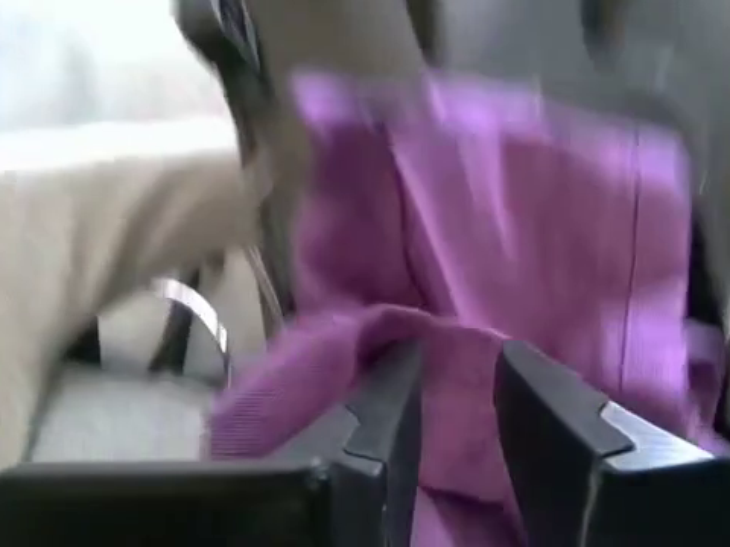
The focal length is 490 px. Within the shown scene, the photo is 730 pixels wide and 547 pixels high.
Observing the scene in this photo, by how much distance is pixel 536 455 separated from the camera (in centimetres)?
7.7

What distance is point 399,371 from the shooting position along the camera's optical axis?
0.085 m

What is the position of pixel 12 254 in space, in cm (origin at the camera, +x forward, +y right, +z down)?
(48.9, -32.4, -1.8)

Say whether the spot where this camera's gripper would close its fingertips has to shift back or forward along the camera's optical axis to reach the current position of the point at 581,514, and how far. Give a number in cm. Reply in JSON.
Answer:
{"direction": "back", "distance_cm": 4.7}

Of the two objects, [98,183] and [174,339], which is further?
[174,339]

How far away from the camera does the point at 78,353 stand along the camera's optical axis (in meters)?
0.561

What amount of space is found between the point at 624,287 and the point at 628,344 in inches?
0.68

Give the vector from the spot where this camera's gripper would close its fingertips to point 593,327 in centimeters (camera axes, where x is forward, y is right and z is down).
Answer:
(3.5, 4.7, -0.3)

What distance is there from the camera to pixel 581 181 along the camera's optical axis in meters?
0.148

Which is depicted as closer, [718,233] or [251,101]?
[718,233]

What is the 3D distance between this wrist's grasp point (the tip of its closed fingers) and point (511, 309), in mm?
46

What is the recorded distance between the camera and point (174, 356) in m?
1.123

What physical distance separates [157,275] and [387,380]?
0.571m

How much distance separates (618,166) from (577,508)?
0.118m

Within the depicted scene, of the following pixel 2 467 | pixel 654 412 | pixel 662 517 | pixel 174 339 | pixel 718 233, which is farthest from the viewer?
pixel 174 339

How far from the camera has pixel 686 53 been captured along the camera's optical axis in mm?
270

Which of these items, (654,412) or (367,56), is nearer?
(654,412)

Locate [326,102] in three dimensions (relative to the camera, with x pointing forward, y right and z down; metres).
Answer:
(0.157, -0.012, -0.053)

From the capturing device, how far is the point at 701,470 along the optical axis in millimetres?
39

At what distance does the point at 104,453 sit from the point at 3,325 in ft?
0.480

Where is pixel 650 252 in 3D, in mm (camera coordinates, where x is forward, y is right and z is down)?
(143, 87, -6)

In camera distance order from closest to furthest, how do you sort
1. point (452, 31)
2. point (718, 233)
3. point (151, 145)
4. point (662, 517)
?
point (662, 517) → point (718, 233) → point (452, 31) → point (151, 145)

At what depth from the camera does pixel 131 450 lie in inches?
18.67

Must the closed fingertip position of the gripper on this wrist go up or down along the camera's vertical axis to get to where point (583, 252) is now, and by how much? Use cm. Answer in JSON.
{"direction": "up", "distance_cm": 2.5}

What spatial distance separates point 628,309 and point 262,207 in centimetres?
23.7

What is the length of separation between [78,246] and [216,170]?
159 millimetres

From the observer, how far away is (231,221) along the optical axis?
2.002ft
